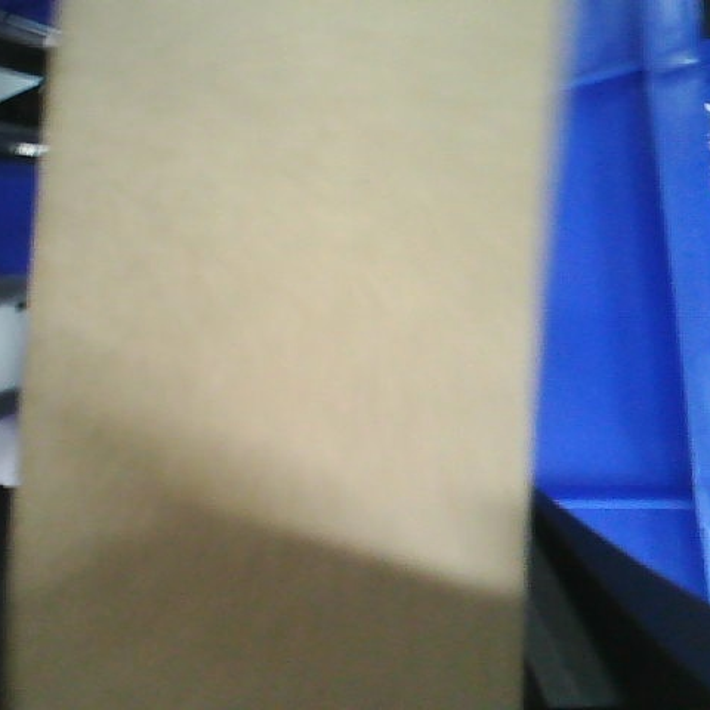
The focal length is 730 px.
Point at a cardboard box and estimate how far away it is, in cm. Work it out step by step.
Location: (281, 296)
Edge pixels: (29, 337), (534, 371)
Size in pixels = √((534 - 29)² + (371 - 337)²) = 506 px
True size ≈ 5.4 cm
Distance = focal length × true size / size in pixels = 730 × 5.4 / 506 = 7.8 cm
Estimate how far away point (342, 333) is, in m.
0.08
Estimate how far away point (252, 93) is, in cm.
7.8
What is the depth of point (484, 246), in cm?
7.5
